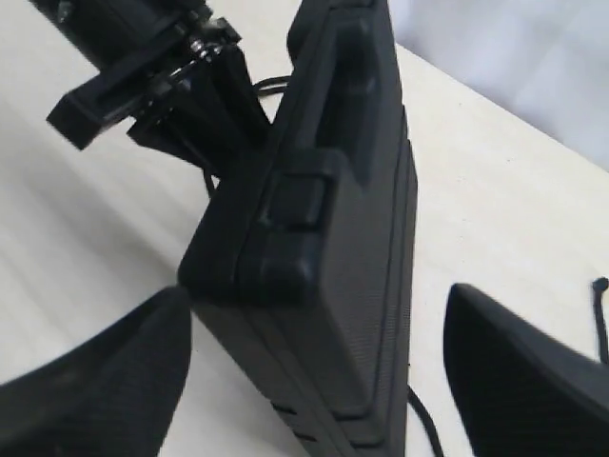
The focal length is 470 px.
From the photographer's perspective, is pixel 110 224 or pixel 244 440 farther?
pixel 110 224

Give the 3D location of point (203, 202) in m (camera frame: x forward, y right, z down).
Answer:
(0.425, -0.091, -0.005)

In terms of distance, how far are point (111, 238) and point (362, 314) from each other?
0.805 feet

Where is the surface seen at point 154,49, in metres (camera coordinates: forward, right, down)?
(0.237, -0.075, -0.080)

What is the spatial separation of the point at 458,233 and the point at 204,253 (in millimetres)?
349

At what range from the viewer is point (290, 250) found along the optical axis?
172mm

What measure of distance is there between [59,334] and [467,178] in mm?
424

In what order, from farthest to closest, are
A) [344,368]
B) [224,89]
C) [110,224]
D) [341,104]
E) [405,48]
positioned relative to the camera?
[405,48], [110,224], [341,104], [224,89], [344,368]

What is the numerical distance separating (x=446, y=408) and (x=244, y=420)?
15.5 centimetres

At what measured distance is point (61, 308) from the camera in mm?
341

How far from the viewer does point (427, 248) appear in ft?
1.487

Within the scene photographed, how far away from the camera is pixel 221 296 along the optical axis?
172 millimetres

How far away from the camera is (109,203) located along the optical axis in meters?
0.403

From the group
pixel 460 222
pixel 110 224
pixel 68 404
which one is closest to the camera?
pixel 68 404

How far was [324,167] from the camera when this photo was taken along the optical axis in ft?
0.650

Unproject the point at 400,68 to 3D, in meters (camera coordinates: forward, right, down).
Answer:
(0.631, 0.129, -0.188)

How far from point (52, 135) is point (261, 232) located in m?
0.335

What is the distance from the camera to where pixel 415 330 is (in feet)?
1.296

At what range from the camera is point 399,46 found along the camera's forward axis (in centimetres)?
66.5

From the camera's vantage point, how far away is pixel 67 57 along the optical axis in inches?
19.46

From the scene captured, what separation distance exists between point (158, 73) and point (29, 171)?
230 mm

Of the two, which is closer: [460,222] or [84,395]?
[84,395]

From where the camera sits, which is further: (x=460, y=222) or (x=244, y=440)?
(x=460, y=222)
